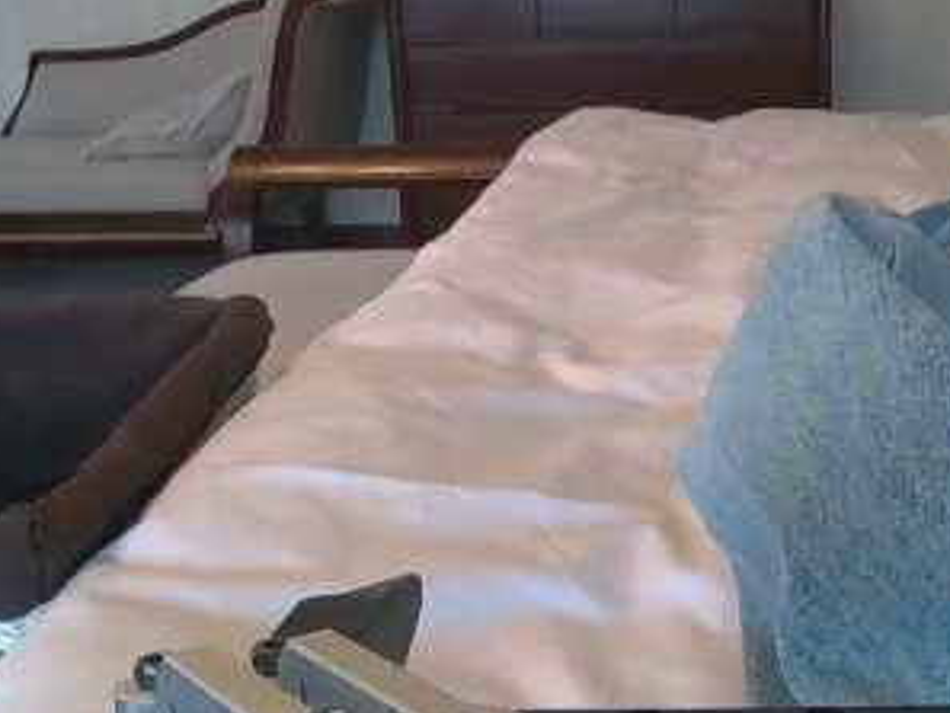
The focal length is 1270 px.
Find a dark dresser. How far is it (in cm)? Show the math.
Pixel: (506, 39)
Opposite edges: (393, 51), (830, 36)
Apparent span = sqrt((830 - 393)**2 + (51 - 36)**2) = 437 px
True span ~ 112.6 cm
Distance from the camera = focal length * true span / apparent span = 1270 * 112.6 / 437 = 327.2 cm
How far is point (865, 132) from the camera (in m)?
1.546
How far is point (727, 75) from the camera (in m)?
3.251
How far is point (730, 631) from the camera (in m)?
0.419
